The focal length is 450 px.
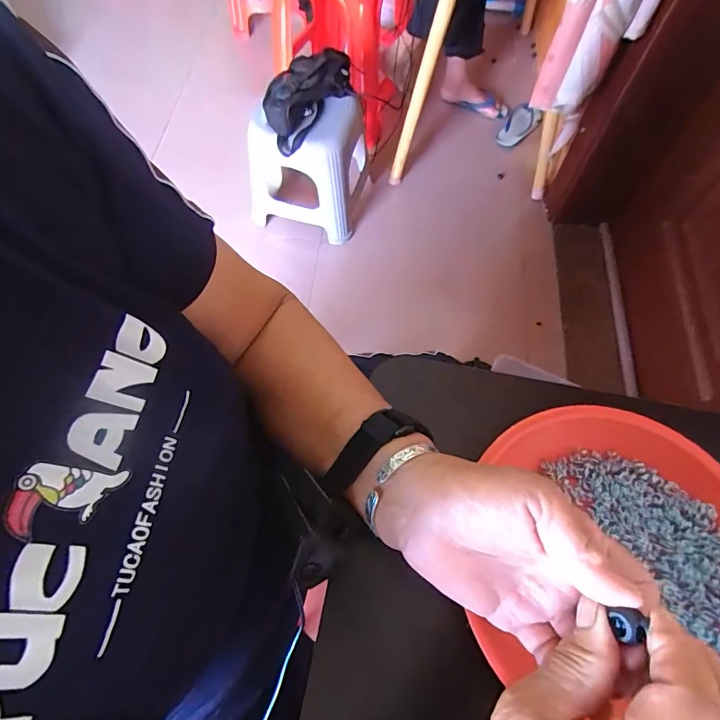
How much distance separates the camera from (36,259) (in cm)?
18.3

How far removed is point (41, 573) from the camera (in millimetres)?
189

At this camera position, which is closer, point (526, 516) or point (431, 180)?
point (526, 516)

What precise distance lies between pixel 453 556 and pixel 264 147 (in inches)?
48.07

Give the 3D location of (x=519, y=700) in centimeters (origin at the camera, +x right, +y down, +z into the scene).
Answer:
(6.4, 13.6, 17.9)

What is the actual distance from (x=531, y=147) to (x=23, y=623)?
1.802 metres

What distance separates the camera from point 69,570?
0.196 metres

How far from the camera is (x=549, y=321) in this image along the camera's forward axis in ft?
4.815

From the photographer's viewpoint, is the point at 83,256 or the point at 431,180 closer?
the point at 83,256

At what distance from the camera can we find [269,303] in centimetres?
34.8

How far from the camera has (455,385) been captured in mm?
364

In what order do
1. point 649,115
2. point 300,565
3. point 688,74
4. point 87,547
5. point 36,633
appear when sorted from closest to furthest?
1. point 36,633
2. point 87,547
3. point 300,565
4. point 688,74
5. point 649,115

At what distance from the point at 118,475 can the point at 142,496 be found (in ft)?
0.050

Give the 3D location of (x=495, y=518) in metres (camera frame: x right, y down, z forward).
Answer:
(0.065, 0.075, 0.213)

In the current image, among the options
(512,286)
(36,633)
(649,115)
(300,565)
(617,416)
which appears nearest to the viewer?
(36,633)

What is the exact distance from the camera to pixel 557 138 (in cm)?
128.0

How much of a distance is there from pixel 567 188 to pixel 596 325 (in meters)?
0.450

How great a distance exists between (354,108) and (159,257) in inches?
44.30

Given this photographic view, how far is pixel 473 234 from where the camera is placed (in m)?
1.573

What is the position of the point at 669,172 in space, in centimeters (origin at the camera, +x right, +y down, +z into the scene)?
(82.2, -49.7, 118.6)

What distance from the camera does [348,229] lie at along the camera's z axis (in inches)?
52.95

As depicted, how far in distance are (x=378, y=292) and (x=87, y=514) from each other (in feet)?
5.113

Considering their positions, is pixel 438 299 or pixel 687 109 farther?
pixel 438 299
